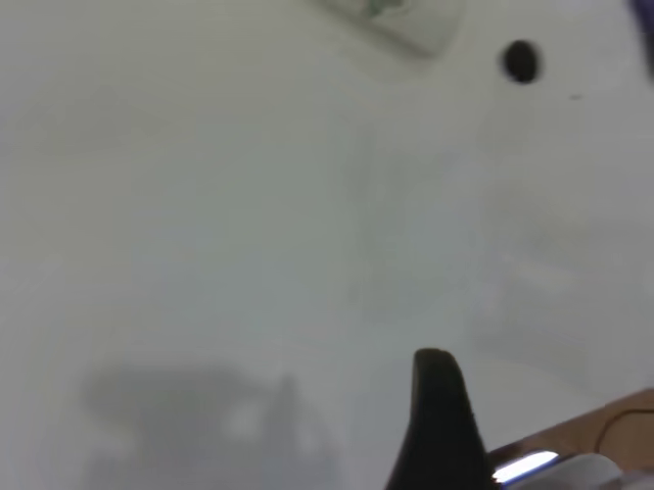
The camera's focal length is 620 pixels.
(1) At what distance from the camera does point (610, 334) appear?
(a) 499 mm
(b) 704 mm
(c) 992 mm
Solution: a
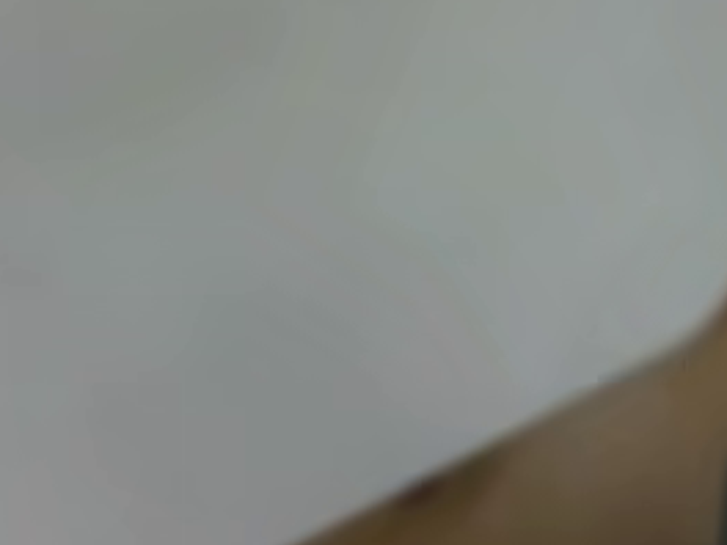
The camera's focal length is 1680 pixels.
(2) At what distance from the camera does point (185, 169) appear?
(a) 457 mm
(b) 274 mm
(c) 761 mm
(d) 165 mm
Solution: a
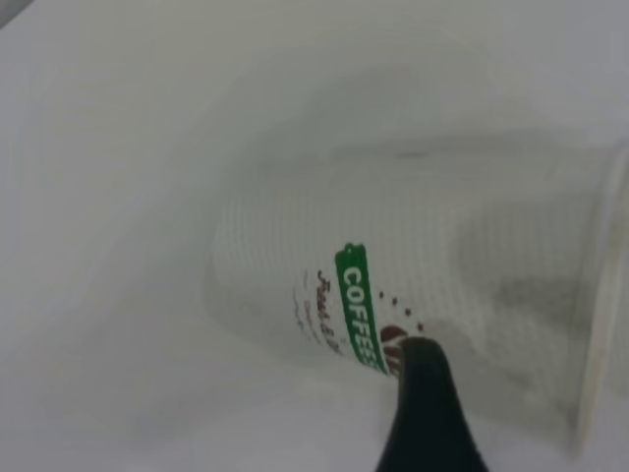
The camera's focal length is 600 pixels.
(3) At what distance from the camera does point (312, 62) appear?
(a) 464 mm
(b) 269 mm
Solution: b
